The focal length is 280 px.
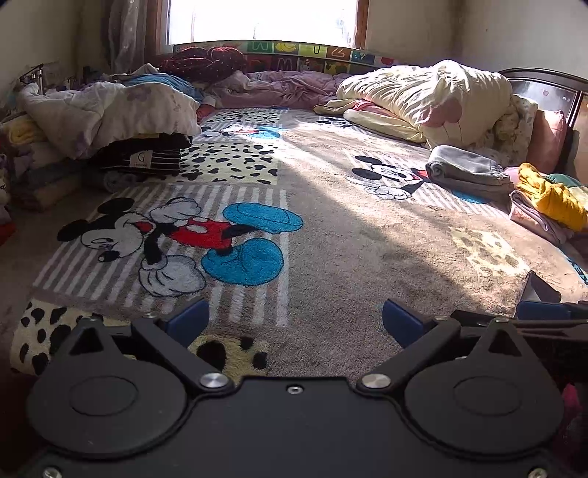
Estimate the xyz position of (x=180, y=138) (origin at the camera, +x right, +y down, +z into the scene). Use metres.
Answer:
(-0.242, -0.208, 0.516)

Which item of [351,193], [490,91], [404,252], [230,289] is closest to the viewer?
[230,289]

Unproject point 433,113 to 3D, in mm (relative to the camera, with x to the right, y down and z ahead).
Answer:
(481, -432, 800)

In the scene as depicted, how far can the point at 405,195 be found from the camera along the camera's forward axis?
0.512 metres

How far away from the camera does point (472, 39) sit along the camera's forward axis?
3.894 ft

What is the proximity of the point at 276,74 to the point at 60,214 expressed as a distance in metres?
1.397

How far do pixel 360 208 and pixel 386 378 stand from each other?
406mm

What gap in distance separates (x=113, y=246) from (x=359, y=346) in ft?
1.054

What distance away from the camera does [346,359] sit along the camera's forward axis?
22.1cm

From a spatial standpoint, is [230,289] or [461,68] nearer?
[230,289]

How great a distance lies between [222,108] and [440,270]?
1.252m

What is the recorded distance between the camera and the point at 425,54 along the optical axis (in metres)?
1.466

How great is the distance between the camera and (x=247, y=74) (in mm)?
1356

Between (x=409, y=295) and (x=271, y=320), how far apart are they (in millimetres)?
157

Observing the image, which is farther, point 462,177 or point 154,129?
point 462,177

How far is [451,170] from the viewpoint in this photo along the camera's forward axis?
22.35 inches

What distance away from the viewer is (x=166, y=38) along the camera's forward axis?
1.392m

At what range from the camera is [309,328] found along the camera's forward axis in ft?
0.807

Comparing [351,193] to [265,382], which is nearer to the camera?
[265,382]

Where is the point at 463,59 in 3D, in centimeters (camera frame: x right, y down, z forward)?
(118.9, -125.3, 135.1)

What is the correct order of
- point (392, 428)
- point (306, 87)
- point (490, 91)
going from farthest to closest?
point (306, 87), point (490, 91), point (392, 428)

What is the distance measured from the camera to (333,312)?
26.4 cm

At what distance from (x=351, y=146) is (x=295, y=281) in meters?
0.560
